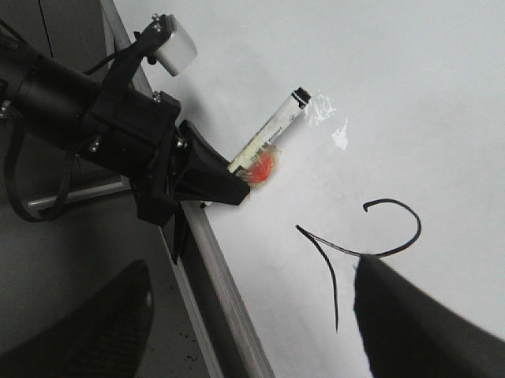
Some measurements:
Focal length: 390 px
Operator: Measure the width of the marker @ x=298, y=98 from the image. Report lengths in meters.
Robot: 0.016 m
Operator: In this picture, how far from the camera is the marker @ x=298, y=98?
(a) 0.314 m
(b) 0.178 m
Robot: a
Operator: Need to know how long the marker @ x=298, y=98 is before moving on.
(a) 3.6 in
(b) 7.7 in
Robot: a
